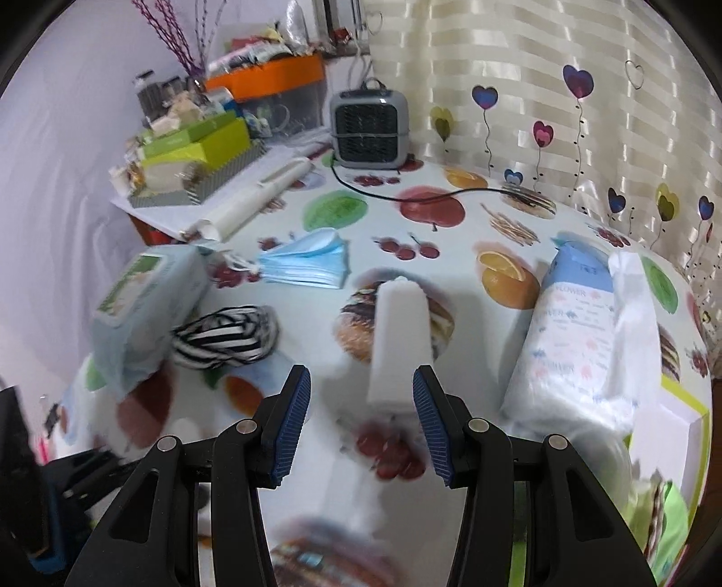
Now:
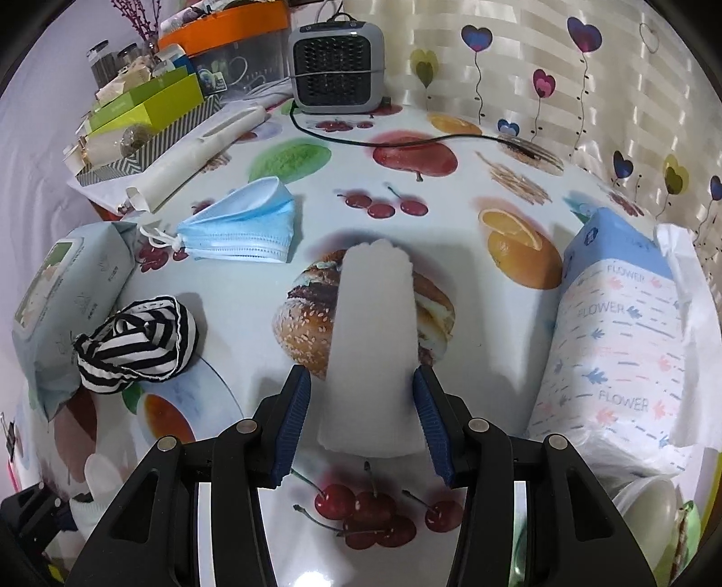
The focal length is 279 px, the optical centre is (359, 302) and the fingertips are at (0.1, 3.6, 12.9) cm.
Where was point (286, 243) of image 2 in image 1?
[340, 274]
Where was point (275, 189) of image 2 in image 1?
[332, 237]
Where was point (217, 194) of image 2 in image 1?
[279, 234]
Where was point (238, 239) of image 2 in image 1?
[305, 270]
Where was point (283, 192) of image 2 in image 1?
[336, 238]
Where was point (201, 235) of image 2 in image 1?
[277, 265]
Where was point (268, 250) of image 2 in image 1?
[327, 278]
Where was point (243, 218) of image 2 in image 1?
[309, 255]
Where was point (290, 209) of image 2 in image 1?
[341, 251]
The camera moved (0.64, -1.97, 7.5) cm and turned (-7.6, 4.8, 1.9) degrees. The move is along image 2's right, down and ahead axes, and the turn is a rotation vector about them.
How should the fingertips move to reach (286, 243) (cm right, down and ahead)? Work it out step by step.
Match in image 1: (340, 274)
Lens distortion: too large to triangulate
Estimated depth ≈ 16.1 cm
Right of the camera ≈ -4.4 cm
Down from the camera ≈ -3.6 cm
Offset = (right, down, depth) − fingertips = (-4.4, -3.6, 16.1) − (0.1, 3.6, 12.9) = (-4.5, -7.2, 3.2) cm
Between the fingers? no
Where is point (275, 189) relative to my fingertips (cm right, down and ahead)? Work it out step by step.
Match in image 1: (332, 237)
Lens distortion: too large to triangulate
Estimated depth ≈ 15.9 cm
Right of the camera ≈ -5.3 cm
Down from the camera ≈ -7.1 cm
Offset = (right, down, depth) − fingertips = (-5.3, -7.1, 15.9) − (0.1, 3.6, 12.9) = (-5.4, -10.7, 3.0) cm
Between the fingers? no
